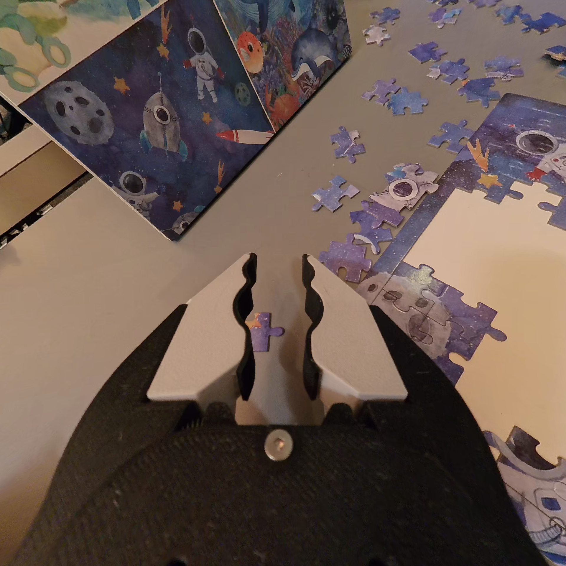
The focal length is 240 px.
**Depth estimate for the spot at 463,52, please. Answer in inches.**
10.0 in

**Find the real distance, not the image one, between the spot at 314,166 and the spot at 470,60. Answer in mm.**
207 mm

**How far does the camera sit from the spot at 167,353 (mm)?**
75 mm

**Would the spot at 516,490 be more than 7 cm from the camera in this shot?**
yes

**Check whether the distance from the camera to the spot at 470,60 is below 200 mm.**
no

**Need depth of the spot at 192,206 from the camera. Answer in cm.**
20.8 cm

